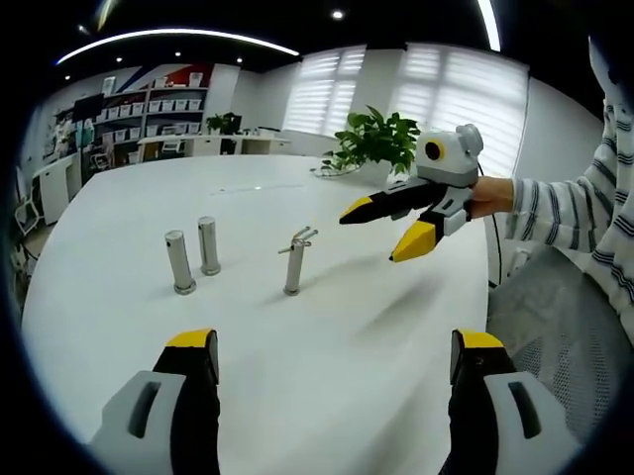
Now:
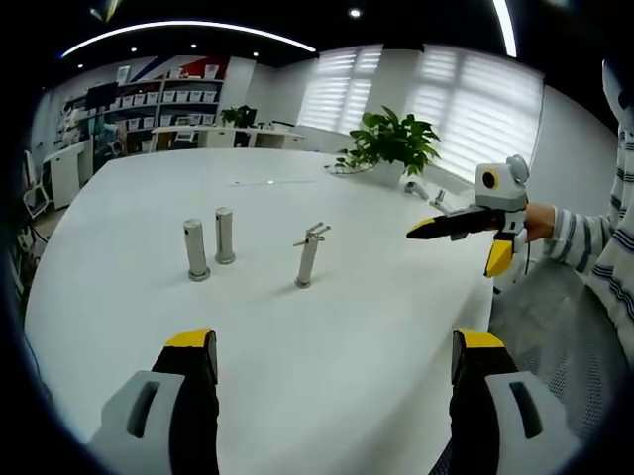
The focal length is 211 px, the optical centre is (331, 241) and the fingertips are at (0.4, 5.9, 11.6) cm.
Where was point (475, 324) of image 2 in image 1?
[473, 319]
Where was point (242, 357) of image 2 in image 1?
[236, 365]
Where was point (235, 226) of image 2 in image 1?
[218, 236]
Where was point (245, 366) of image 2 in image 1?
[240, 373]
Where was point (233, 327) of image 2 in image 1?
[221, 340]
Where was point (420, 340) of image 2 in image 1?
[418, 341]
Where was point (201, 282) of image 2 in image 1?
[187, 295]
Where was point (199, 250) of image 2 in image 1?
[182, 262]
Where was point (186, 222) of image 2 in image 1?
[168, 234]
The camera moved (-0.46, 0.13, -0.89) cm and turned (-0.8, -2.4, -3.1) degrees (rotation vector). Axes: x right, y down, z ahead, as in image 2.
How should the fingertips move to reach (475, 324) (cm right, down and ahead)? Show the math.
Same point in image 1: (473, 319)
Lens distortion: too large to triangulate
Depth ≈ 24.1 cm
Right of the camera ≈ 21.4 cm
Down from the camera ≈ 12.2 cm
Offset = (right, down, depth) - fingertips = (21.4, 12.2, 24.1) - (0.4, 5.9, 11.6) = (21.0, 6.3, 12.5) cm
If I closed now, would that point be between the fingertips? no
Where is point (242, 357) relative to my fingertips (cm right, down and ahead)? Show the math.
Same point in image 1: (236, 365)
Lens distortion: too large to triangulate
Depth ≈ 14.1 cm
Right of the camera ≈ -7.2 cm
Down from the camera ≈ 9.4 cm
Offset = (right, down, depth) - fingertips = (-7.2, 9.4, 14.1) - (0.4, 5.9, 11.6) = (-7.6, 3.5, 2.5) cm
If I closed now, would that point be between the fingertips? no
